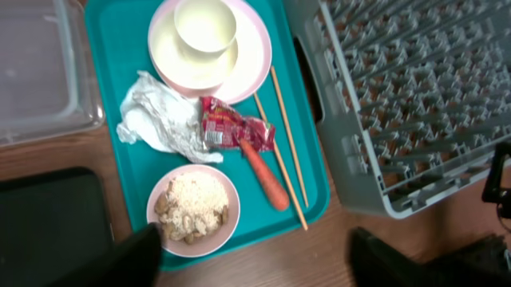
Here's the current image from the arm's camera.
Prompt: Camera-frame coordinates of the cup (x right, y down, z forward), in inches?
Response: (-2.5, -6.1, 12.5)

